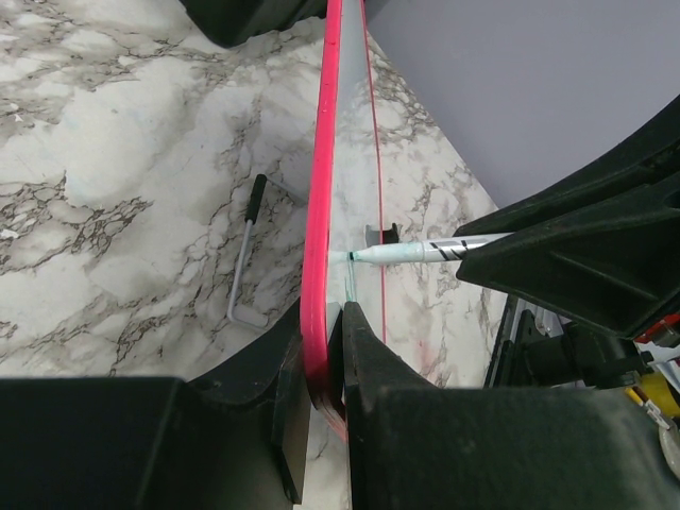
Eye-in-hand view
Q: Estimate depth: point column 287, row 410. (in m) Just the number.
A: 0.08
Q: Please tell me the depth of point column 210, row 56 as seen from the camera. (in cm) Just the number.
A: 42
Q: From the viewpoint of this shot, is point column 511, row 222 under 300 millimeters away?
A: Yes
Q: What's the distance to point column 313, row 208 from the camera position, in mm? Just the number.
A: 122
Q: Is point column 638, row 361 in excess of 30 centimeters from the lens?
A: Yes
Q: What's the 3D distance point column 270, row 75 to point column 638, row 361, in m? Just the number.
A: 0.53
